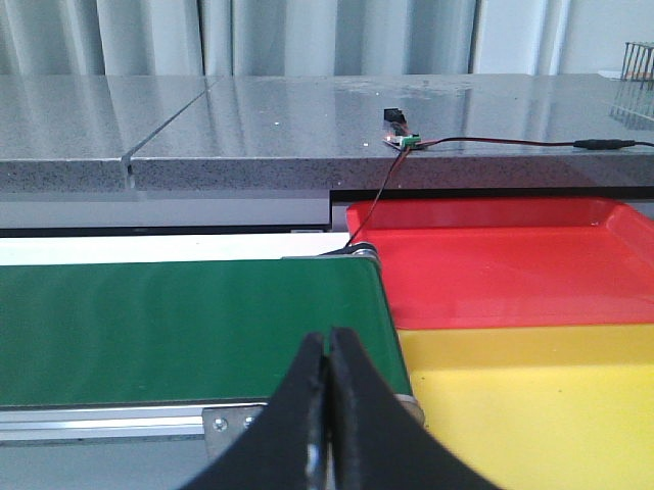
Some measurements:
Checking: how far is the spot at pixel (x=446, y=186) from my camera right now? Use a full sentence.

The estimated depth of the spot at pixel (x=446, y=186) from the camera is 55.9cm.

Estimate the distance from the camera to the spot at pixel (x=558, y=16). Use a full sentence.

The spot at pixel (x=558, y=16) appears at a camera distance of 105.1cm.

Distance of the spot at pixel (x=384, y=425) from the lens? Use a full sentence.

Seen from the camera, the spot at pixel (x=384, y=425) lies at a depth of 7.7cm.

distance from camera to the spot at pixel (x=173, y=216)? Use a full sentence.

The depth of the spot at pixel (x=173, y=216) is 58.9cm.

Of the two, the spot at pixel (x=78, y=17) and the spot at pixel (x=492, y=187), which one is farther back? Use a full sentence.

Between the spot at pixel (x=78, y=17) and the spot at pixel (x=492, y=187), the more distant from the lens is the spot at pixel (x=78, y=17).

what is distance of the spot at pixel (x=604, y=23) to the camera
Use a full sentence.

The distance between the lens and the spot at pixel (x=604, y=23) is 106.3cm.

